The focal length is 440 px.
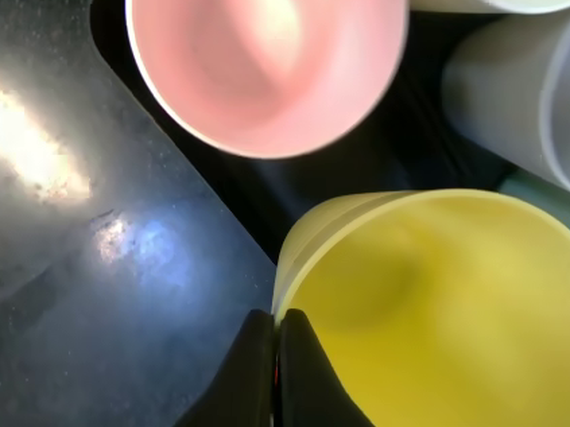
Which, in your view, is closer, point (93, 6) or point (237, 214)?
point (93, 6)

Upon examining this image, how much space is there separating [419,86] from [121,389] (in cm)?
22.5

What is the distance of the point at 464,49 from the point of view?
0.205m

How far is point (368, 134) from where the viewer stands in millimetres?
223

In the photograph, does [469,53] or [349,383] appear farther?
[469,53]

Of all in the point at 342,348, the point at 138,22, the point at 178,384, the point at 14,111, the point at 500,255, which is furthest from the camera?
the point at 178,384

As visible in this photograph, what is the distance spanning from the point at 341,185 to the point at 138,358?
145mm

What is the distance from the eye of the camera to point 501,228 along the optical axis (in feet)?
0.403

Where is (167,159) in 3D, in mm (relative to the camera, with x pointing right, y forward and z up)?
(-57, 208, 26)

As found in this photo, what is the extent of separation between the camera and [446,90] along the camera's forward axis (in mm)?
214

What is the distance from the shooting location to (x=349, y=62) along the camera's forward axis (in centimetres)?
14.3

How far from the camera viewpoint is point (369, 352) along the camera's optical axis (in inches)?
6.52

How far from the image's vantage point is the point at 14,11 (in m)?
0.176

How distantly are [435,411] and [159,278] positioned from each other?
0.143m

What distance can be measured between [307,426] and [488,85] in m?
0.162

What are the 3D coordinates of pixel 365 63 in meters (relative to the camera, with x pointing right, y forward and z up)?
(0.025, 0.136, 0.046)

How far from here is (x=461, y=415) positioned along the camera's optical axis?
137 mm
